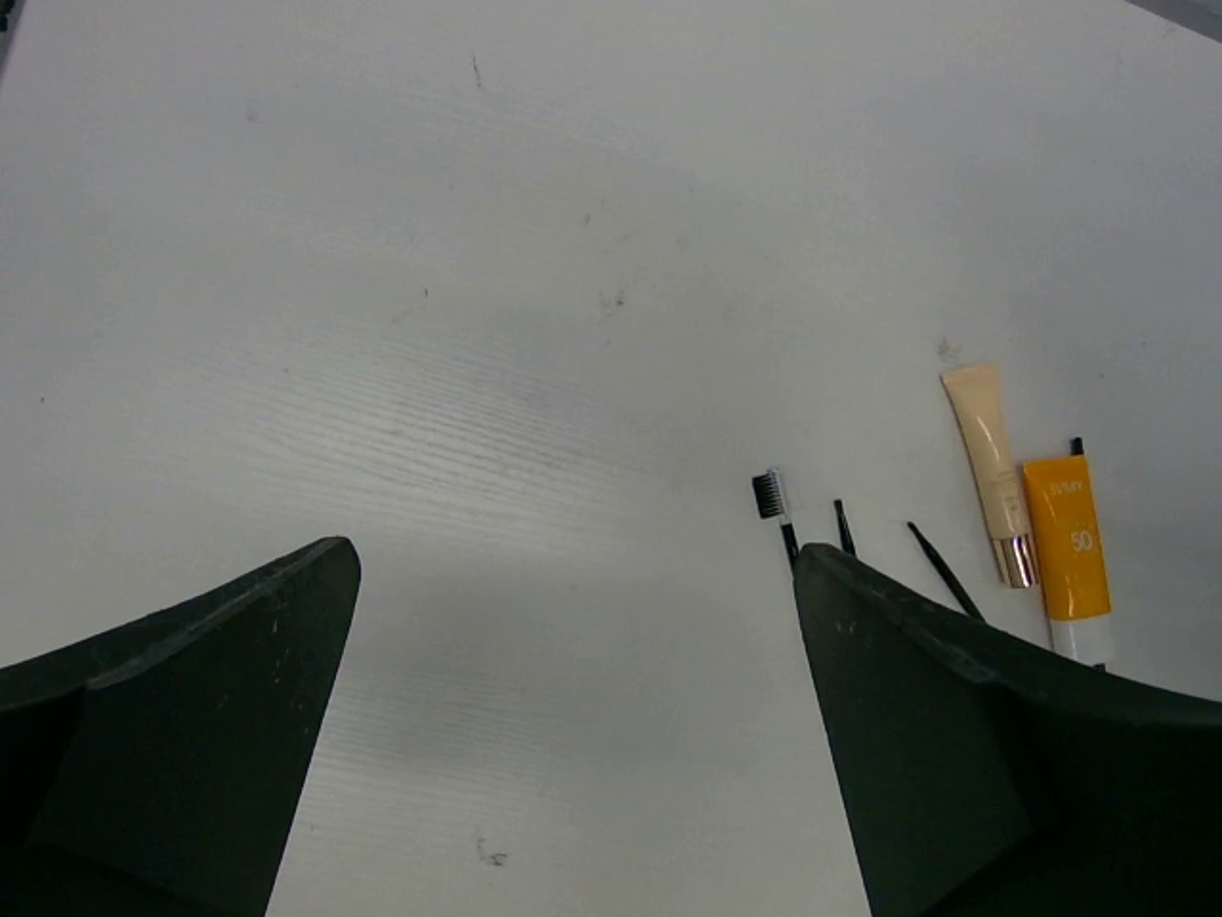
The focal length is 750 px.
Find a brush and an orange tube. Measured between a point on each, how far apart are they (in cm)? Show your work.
Brush: pixel (774, 493), depth ≈ 38.5 cm
Orange tube: pixel (1064, 545), depth ≈ 40.8 cm
Gap across the image ≈ 16.9 cm
Depth gap = 40.8 − 38.5 = 2.3 cm
Distance = √(gap across the image² + depth gap²) = √(16.9² + 2.3²) = 17.1 cm
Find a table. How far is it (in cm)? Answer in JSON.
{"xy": [480, 230], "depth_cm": 36.0}
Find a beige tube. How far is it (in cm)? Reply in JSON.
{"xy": [991, 469], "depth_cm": 41.4}
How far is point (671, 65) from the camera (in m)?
0.389
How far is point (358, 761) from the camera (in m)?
0.331
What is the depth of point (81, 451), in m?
0.314
